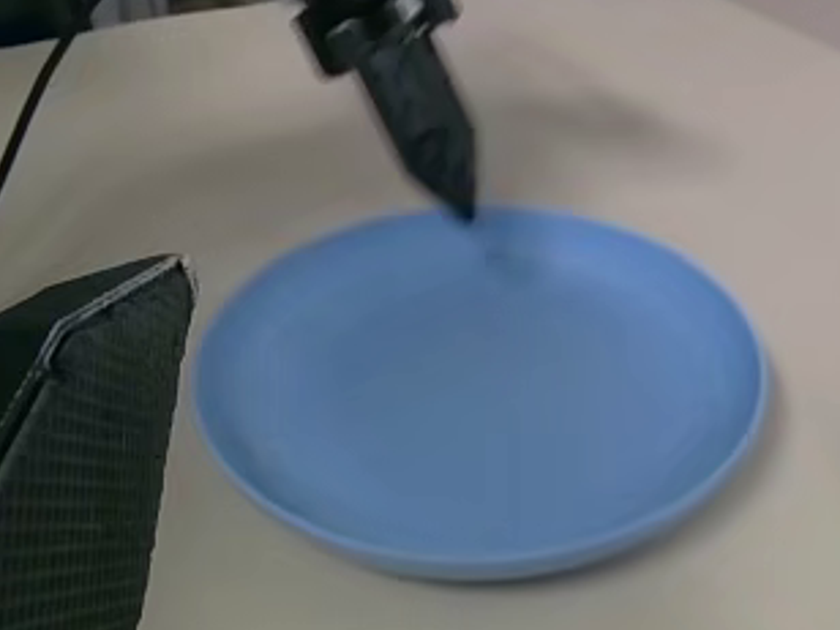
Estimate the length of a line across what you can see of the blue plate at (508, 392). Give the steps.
Actual size ≈ 18.1 cm
Opposite edges: (199, 418), (767, 372)
Size in pixels = sqrt((767 - 199)^2 + (418 - 372)^2) = 570 px
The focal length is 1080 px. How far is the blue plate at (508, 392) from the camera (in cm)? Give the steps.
Depth = focal length * actual size / size in pixels = 1080 * 18.1 / 570 = 34.3 cm
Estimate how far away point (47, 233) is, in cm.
46.3
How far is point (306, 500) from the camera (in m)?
0.32
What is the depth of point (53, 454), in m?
0.07
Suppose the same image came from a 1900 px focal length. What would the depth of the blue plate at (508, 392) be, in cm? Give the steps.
Depth = focal length * actual size / size in pixels = 1900 * 18.1 / 570 = 60.3 cm
